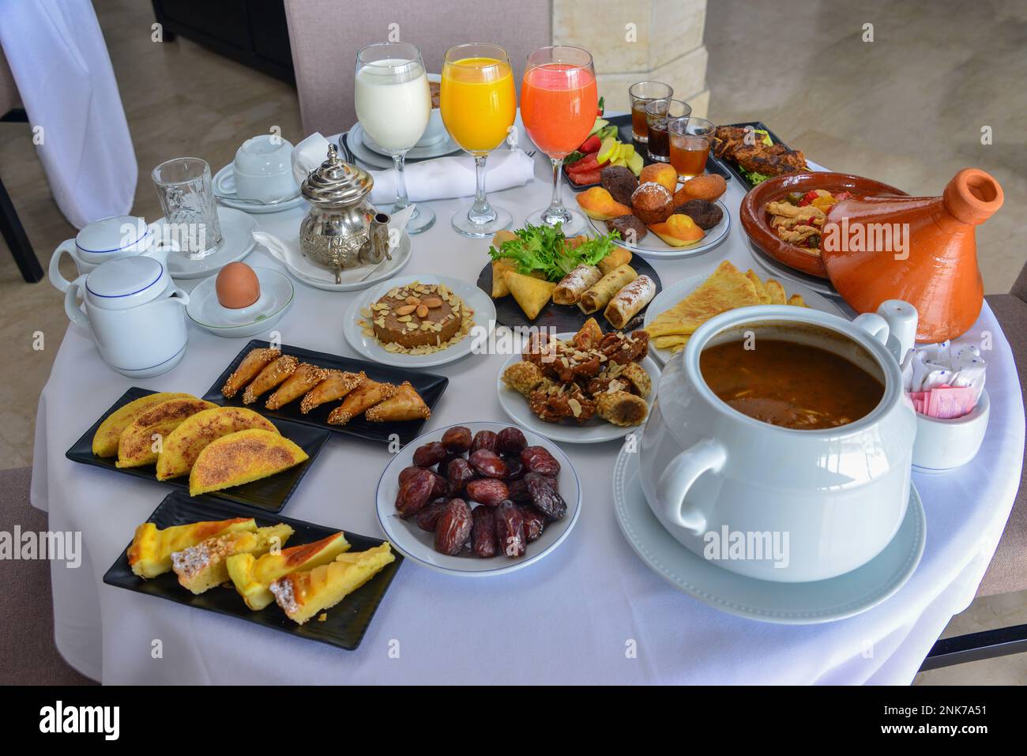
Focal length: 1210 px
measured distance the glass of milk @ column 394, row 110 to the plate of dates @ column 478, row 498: 52 centimetres
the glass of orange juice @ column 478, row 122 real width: 7 centimetres
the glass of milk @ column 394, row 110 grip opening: 8 centimetres
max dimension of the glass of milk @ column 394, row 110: 20 centimetres
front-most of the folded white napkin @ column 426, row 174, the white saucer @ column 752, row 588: the white saucer
